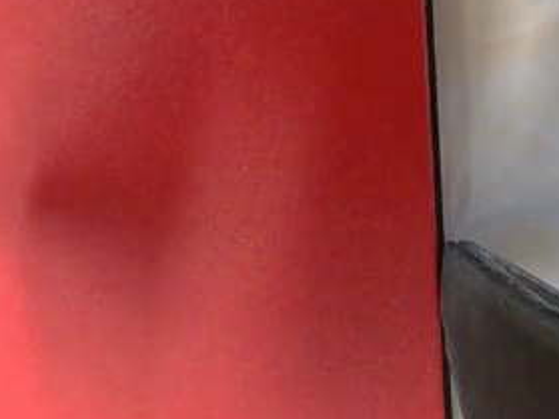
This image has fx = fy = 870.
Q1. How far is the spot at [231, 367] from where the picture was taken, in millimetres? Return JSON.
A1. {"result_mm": 166}

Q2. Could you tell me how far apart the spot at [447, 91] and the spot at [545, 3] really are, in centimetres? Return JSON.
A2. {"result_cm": 2.1}

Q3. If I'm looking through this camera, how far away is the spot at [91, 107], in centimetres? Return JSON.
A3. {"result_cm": 15.4}

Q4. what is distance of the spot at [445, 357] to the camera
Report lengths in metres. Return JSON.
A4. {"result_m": 0.159}

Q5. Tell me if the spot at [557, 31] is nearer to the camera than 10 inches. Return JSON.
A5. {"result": true}

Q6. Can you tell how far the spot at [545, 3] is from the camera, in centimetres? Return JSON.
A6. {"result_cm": 13.6}

